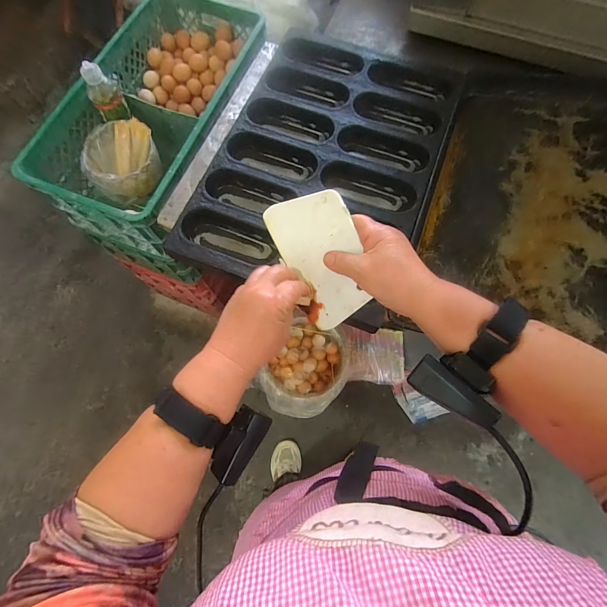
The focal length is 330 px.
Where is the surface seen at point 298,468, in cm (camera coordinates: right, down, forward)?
(-1.6, 56.7, 112.7)

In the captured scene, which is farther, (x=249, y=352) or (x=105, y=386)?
(x=105, y=386)

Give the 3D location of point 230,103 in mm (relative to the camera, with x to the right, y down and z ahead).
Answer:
(-165, -455, 743)

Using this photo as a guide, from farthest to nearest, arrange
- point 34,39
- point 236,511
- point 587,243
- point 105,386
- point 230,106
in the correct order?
point 34,39 → point 105,386 → point 236,511 → point 230,106 → point 587,243

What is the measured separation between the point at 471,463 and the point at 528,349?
1156mm

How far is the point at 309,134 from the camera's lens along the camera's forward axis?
687 millimetres

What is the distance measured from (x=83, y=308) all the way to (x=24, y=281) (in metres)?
0.365

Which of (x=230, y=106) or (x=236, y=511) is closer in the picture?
(x=230, y=106)

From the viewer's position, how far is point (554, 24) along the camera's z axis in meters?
0.750

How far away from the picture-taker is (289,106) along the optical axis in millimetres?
680

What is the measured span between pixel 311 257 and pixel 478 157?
0.515 m

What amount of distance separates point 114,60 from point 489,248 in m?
0.973

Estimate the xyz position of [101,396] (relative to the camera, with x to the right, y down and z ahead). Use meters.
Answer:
(-0.793, 0.365, 1.285)

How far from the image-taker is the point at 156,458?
0.258m

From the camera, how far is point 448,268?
58.9 cm

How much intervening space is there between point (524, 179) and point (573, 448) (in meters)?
0.569

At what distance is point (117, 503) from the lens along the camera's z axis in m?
0.240

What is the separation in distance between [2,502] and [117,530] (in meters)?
1.417

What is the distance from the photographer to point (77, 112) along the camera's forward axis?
0.788m

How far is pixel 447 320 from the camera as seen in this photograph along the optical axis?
0.276 metres

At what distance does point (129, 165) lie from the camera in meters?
0.830

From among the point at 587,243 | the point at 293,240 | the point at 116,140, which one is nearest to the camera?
the point at 293,240

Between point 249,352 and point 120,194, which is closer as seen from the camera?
point 249,352
